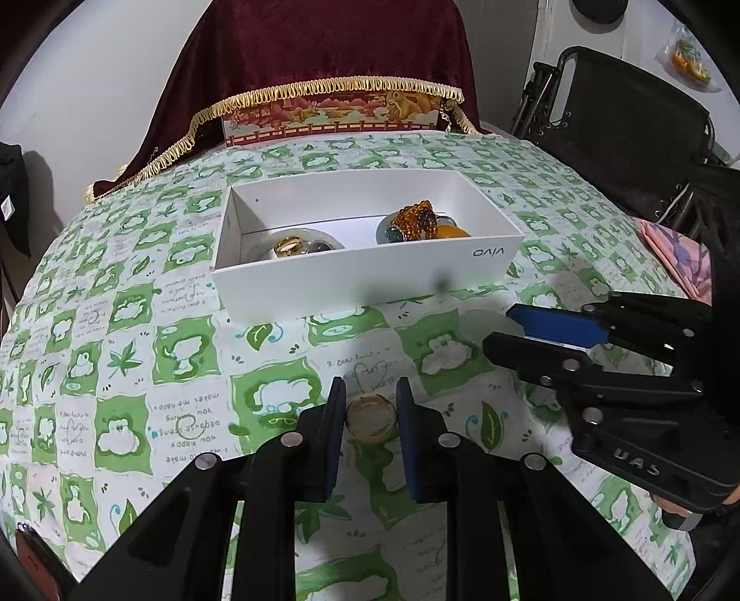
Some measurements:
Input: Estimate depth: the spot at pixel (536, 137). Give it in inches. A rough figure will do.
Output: Maybe 23 inches.
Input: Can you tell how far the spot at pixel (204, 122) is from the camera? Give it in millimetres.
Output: Roughly 357 millimetres.
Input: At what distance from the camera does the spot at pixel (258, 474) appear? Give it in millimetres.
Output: I'd say 63 millimetres.
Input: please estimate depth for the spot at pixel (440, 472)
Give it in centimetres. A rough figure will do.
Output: It's 7 centimetres away.
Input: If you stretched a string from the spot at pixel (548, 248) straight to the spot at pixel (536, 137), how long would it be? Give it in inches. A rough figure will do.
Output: Roughly 25 inches in a straight line.
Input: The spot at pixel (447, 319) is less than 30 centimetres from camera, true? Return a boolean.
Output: true
